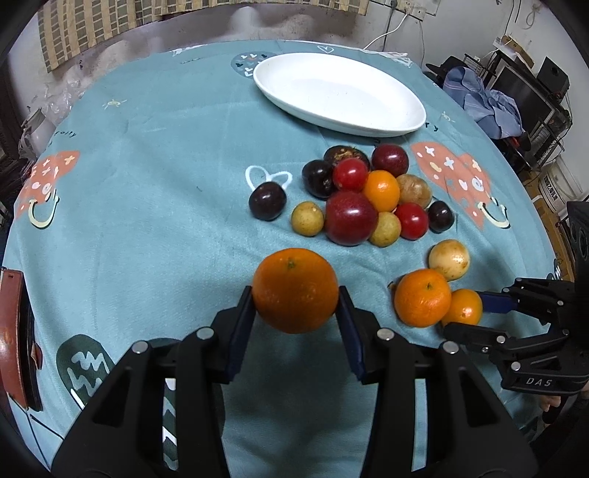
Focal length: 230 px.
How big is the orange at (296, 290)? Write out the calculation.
Real span: about 4.2 cm
Opposite edges: (253, 301), (337, 280)
Span in pixels = sqrt((337 - 253)^2 + (301 - 280)^2) = 87 px
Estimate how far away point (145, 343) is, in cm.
6.6
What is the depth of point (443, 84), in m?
0.748
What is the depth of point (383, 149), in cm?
19.7
